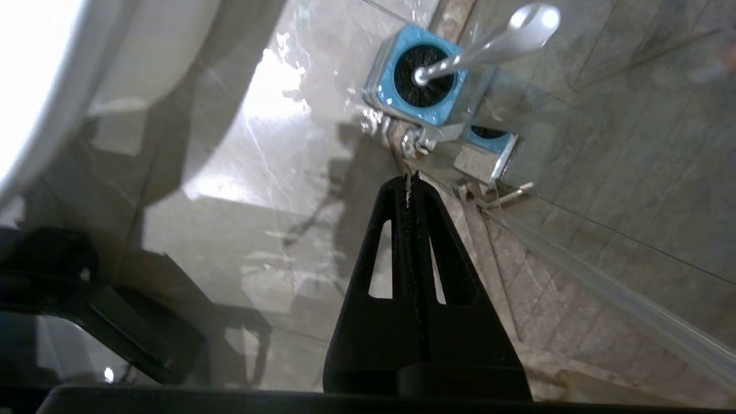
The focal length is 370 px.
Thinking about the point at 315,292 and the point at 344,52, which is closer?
the point at 344,52

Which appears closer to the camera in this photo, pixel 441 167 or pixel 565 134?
pixel 441 167

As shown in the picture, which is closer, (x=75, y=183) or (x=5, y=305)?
(x=5, y=305)

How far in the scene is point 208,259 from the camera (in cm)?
66.0

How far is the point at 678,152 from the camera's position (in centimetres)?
74.0

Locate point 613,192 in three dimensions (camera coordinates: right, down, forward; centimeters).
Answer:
(49.6, -2.8, 74.6)

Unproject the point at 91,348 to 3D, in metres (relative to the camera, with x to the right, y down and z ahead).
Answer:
(-0.352, 0.180, 0.460)

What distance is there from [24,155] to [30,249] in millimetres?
440

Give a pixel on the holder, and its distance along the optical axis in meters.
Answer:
(416, 74), 0.471 meters

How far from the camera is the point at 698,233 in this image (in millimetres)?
807

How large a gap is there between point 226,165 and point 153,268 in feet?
0.754

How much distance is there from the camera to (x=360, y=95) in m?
0.628

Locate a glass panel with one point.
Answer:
(604, 149)

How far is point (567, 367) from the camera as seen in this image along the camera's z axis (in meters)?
0.870

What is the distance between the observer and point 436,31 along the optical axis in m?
0.575

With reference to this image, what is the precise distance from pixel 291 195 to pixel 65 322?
0.353 m

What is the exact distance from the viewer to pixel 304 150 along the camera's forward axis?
63.7cm

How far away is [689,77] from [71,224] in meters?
1.154

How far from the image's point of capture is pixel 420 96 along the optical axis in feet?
1.575
